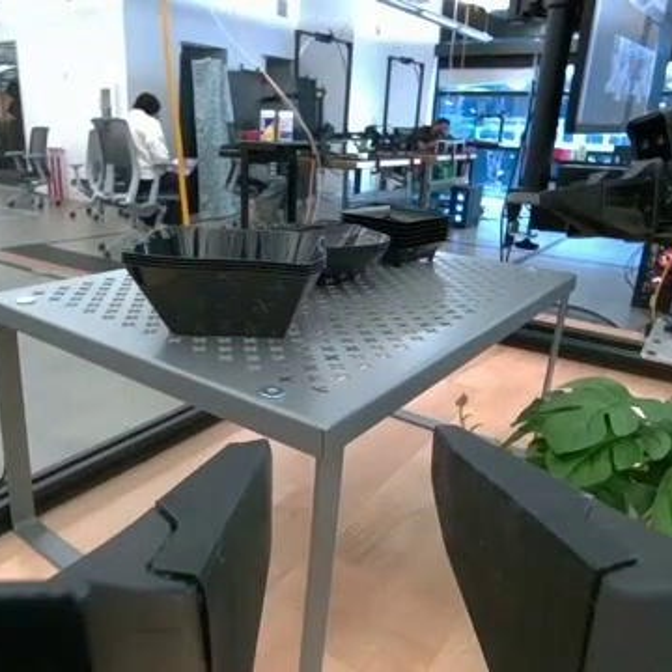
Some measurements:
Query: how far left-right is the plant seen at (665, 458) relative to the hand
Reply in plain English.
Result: Around 15.2 cm to the right.
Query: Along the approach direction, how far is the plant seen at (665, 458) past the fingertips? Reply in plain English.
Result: About 13.2 cm, forward only.
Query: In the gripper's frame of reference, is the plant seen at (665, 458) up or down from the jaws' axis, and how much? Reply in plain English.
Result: You need 8.1 cm down.
